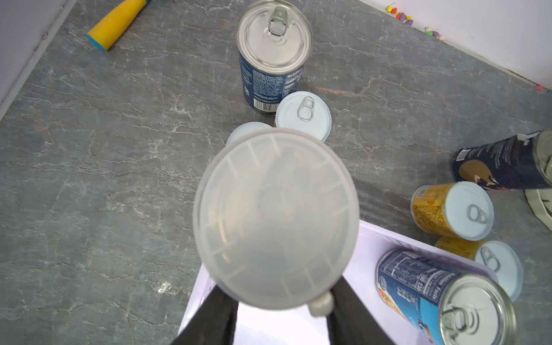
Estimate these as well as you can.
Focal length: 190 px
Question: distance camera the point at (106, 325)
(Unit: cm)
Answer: 26.0

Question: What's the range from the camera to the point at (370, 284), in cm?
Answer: 29.7

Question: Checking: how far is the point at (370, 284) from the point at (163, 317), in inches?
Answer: 11.7

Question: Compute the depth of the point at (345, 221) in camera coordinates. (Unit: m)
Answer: 0.081

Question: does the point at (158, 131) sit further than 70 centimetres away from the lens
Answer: No.

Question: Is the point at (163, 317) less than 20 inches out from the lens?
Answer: Yes.

